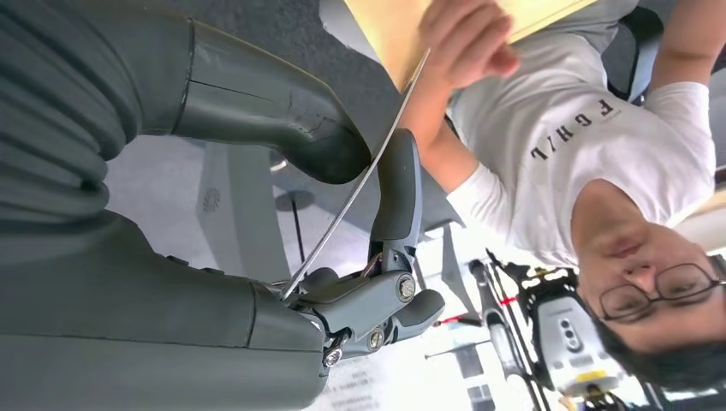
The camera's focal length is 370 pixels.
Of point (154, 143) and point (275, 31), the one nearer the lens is point (275, 31).
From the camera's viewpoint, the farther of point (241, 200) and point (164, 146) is point (164, 146).
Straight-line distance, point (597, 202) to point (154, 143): 6 feet.
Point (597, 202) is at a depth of 2 feet.
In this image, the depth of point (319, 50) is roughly 5 feet.
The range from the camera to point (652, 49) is 3 feet.
